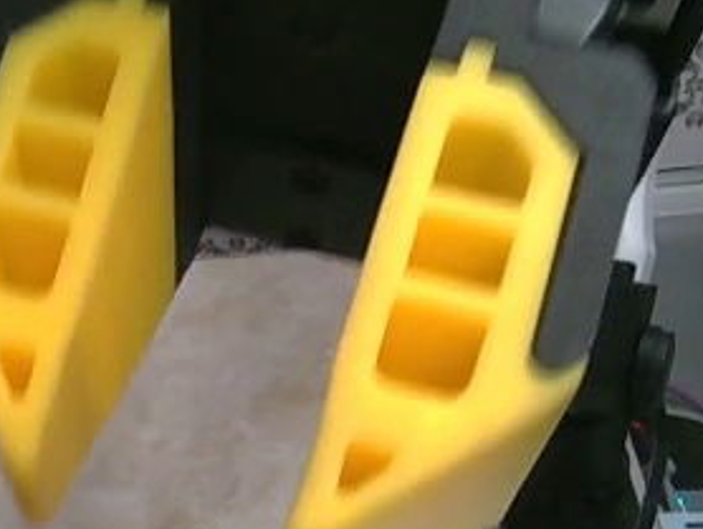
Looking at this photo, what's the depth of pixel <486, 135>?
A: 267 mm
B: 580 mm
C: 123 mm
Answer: C
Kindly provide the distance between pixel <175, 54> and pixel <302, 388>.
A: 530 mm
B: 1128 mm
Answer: A
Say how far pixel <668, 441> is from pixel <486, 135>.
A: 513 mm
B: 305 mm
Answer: A
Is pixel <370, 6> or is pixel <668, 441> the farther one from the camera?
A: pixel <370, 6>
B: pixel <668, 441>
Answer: B
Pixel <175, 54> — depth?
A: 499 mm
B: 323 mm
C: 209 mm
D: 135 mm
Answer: D
